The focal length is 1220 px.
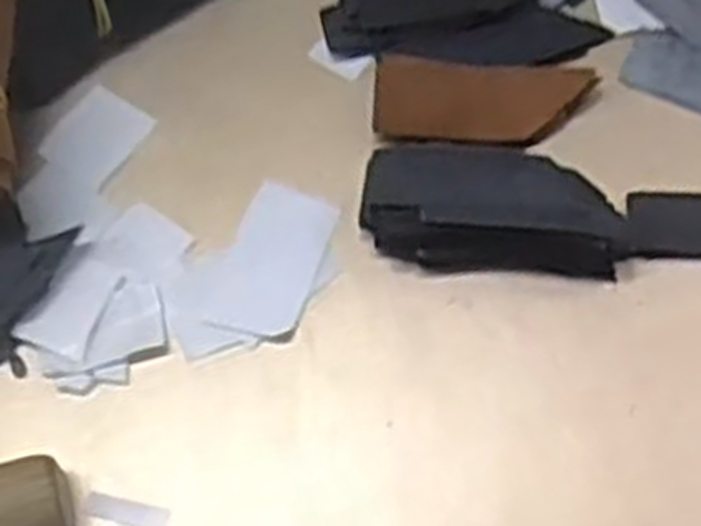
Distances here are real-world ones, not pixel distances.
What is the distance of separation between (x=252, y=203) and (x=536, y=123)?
9.4cm

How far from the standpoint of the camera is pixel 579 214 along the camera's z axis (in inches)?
14.14

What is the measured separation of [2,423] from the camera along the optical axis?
1.181 ft

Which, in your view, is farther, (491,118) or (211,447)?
(491,118)

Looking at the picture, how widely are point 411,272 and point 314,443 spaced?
0.062 metres

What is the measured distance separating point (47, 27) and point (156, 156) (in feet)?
0.187

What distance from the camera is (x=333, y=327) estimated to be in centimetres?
36.9

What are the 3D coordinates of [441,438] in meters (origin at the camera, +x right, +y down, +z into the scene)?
(0.027, 0.051, 0.352)

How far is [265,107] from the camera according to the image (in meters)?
0.406

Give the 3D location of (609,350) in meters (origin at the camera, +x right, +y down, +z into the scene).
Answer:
(0.078, 0.026, 0.359)

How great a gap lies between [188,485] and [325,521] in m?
0.041

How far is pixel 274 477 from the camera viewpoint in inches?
13.74

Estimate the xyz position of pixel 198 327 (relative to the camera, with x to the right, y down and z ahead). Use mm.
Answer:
(-45, 20, 370)

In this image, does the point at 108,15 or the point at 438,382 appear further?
the point at 108,15

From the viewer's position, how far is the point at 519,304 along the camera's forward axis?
36.8 centimetres

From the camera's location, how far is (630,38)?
409 millimetres

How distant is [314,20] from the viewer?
1.373 feet

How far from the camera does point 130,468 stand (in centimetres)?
35.3

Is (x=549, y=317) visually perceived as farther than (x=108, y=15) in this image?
No

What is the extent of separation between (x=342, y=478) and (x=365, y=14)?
0.160m
